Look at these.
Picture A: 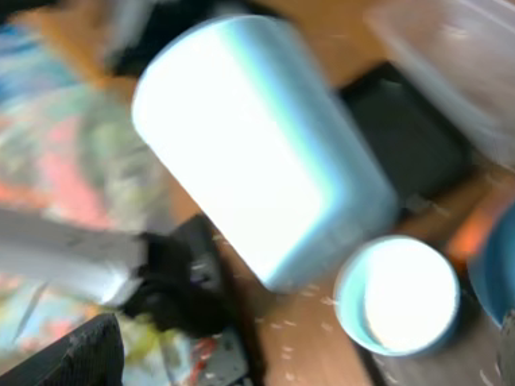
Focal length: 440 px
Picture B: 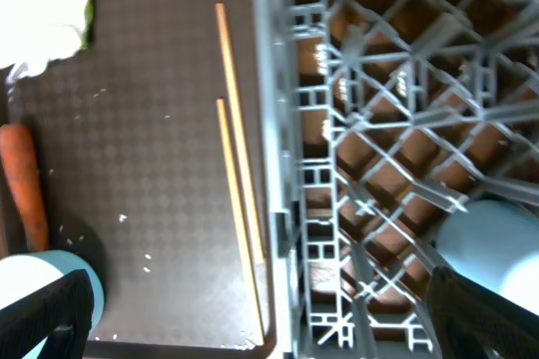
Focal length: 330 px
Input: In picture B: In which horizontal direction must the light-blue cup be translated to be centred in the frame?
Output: right
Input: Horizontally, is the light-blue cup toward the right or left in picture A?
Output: right
